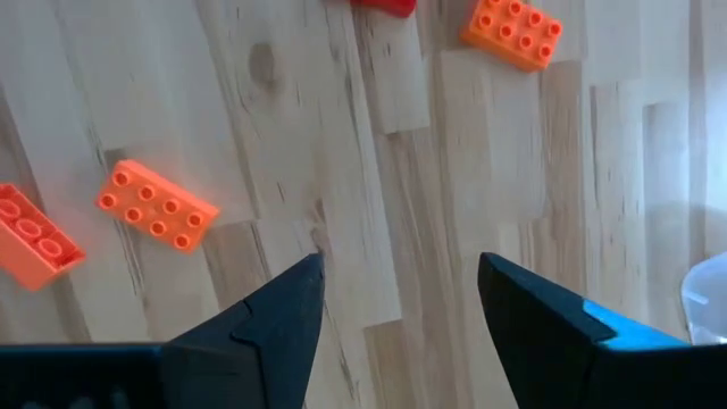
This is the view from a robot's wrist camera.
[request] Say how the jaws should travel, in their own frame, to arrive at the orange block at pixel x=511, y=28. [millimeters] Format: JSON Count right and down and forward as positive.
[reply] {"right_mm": 84, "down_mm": -80, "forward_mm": 174}
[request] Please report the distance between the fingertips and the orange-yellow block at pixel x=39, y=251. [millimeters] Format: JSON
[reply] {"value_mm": 227}
